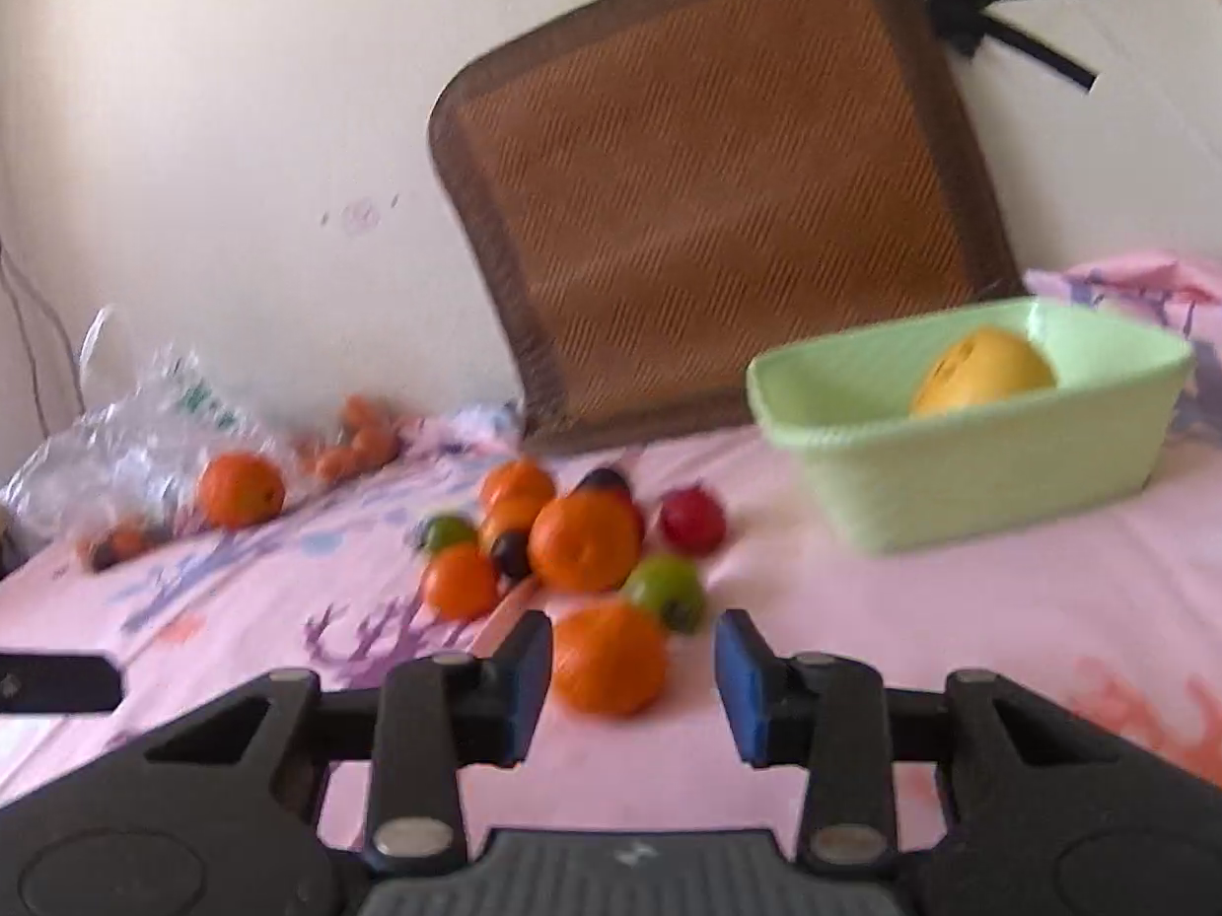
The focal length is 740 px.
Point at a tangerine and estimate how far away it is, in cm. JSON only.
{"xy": [611, 658], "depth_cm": 20.9}
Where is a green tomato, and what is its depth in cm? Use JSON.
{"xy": [668, 591], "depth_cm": 24.3}
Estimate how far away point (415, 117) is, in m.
0.554
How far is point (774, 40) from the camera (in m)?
0.450
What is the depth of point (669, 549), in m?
0.309
